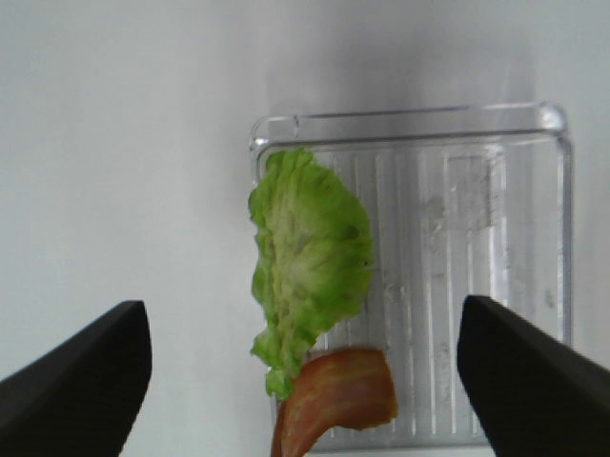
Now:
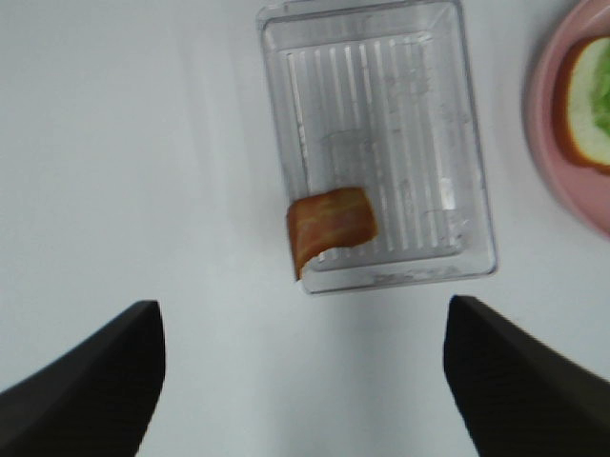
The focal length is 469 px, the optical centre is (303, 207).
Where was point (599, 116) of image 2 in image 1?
out of view
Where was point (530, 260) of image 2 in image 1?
out of view
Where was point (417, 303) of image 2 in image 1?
out of view
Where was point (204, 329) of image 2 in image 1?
out of view
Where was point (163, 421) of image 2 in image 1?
out of view
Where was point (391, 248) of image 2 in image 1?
[414, 430]
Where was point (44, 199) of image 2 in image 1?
out of view
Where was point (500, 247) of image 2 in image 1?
hidden
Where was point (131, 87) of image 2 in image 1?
[64, 189]
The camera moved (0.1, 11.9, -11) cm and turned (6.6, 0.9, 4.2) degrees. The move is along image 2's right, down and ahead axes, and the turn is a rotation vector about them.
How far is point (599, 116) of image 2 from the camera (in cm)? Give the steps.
Same point in image 1: out of view, so can't triangulate
Depth ≈ 32.9 cm
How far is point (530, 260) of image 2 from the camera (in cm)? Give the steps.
Same point in image 1: out of view, so can't triangulate
Depth ≈ 36.1 cm
